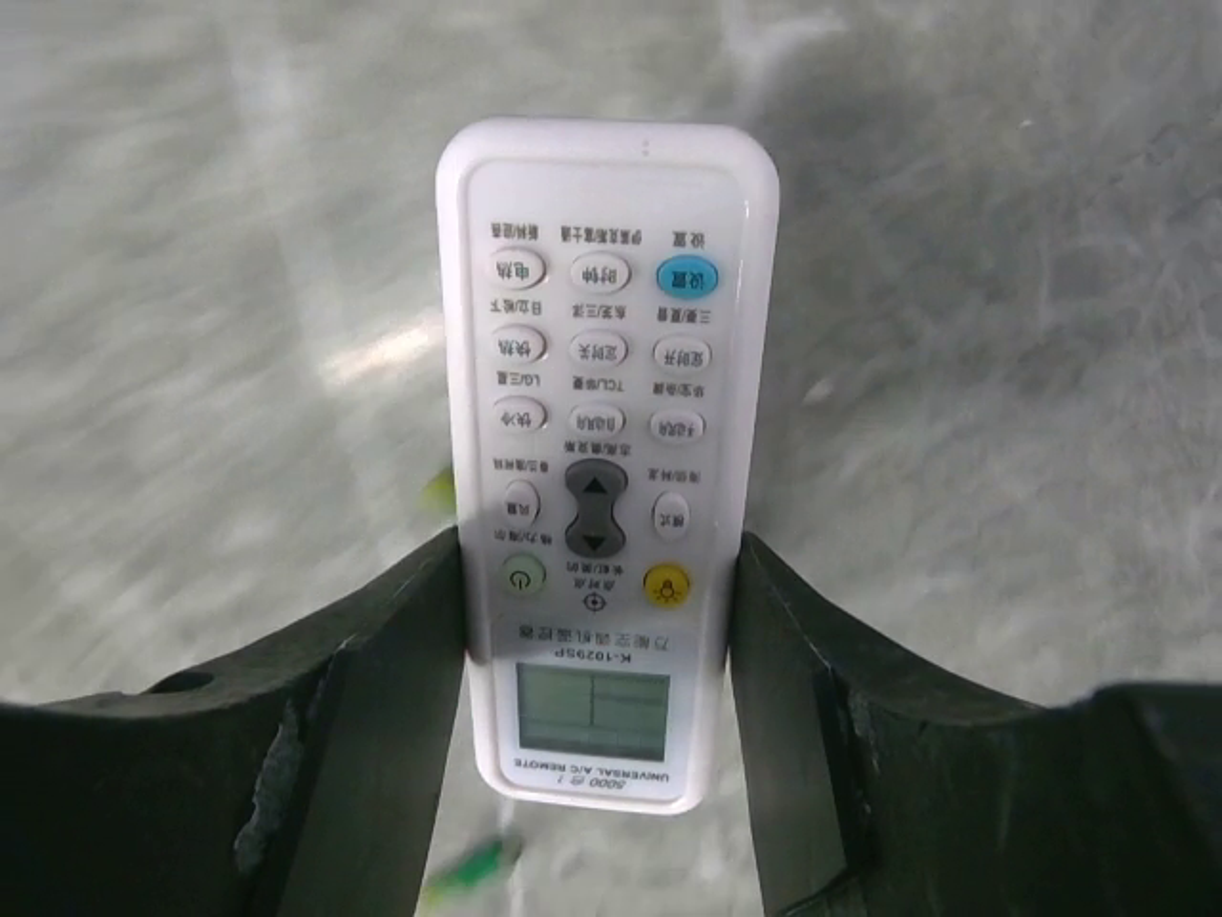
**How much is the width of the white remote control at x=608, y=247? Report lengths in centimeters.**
Just about 4.8 centimeters.

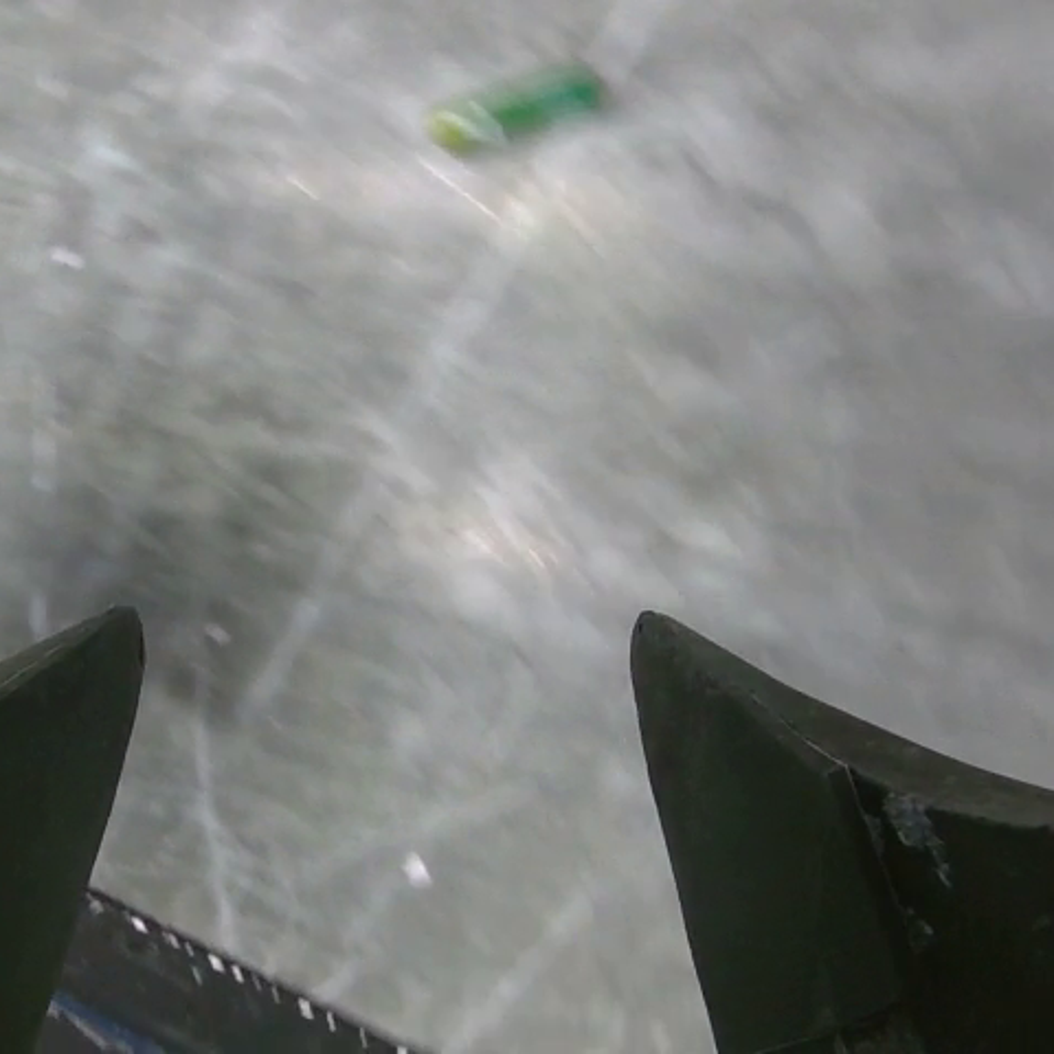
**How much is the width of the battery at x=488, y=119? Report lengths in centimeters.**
Just about 1.6 centimeters.

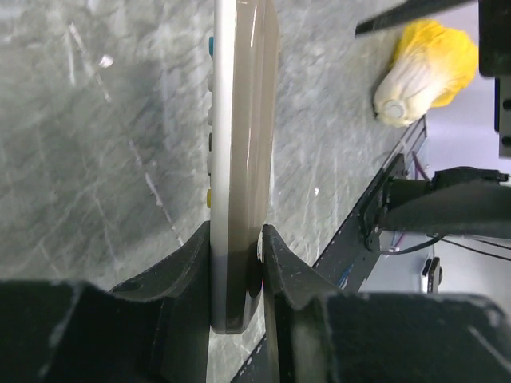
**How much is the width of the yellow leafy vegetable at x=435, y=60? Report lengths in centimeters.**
Just about 11.2 centimeters.

